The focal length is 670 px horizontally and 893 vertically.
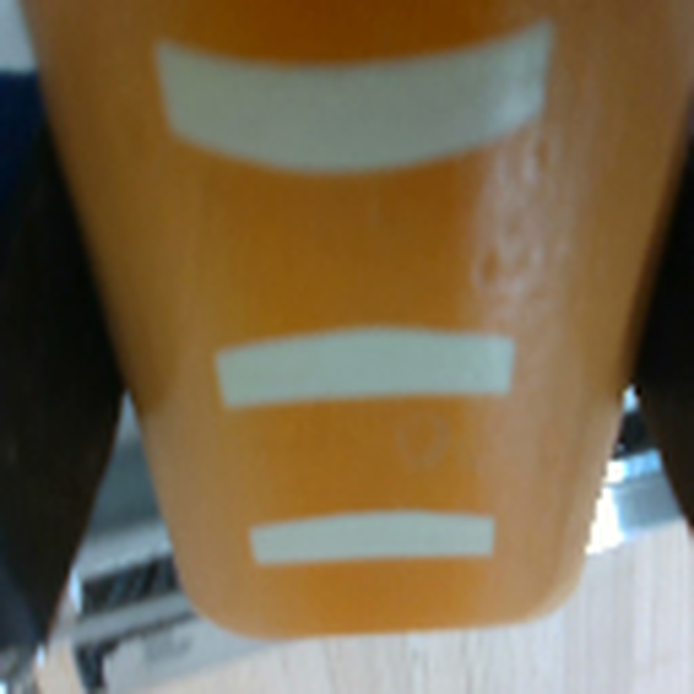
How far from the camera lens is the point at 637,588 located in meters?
0.28

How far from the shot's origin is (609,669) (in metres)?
0.29
